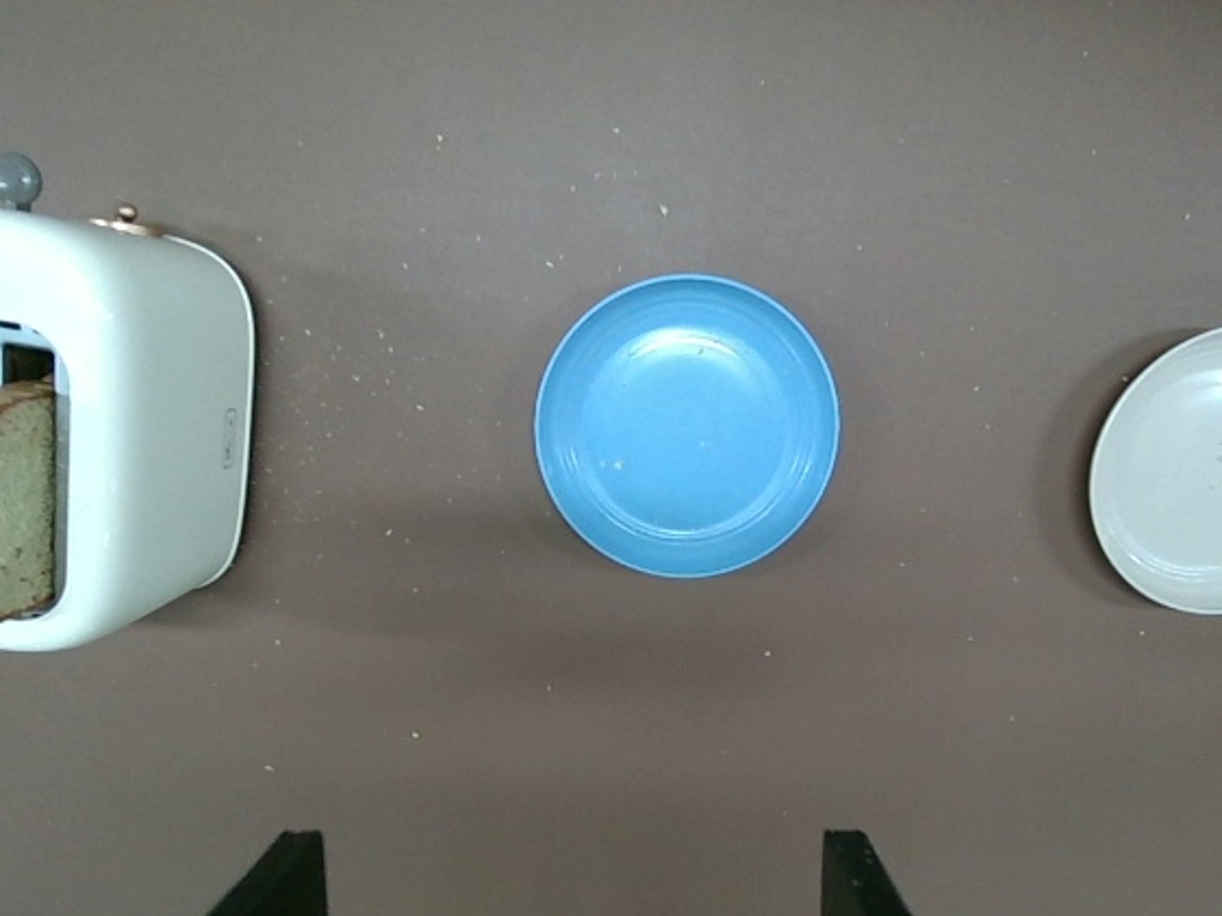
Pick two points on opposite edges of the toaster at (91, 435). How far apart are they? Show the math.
Real span: about 21.5 cm
Edge pixels: (91, 222), (91, 639)
Apparent span = 639 - 222 = 417 px
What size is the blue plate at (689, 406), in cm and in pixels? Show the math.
Real span: about 19.8 cm
Edge pixels: (688, 276), (688, 576)
Apparent span = 576 - 276 = 300 px
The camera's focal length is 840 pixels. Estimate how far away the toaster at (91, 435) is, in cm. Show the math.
Distance from the camera = focal length * real span / apparent span = 840 * 21.5 / 417 = 43.3 cm
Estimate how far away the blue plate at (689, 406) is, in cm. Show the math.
Distance from the camera = focal length * real span / apparent span = 840 * 19.8 / 300 = 55.4 cm
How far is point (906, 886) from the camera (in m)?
0.655
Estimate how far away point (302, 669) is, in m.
0.610
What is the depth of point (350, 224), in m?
0.542
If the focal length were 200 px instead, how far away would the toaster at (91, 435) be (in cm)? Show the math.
Distance from the camera = focal length * real span / apparent span = 200 * 21.5 / 417 = 10.3 cm
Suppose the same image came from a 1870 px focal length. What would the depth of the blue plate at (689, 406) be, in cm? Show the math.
Distance from the camera = focal length * real span / apparent span = 1870 * 19.8 / 300 = 123.4 cm
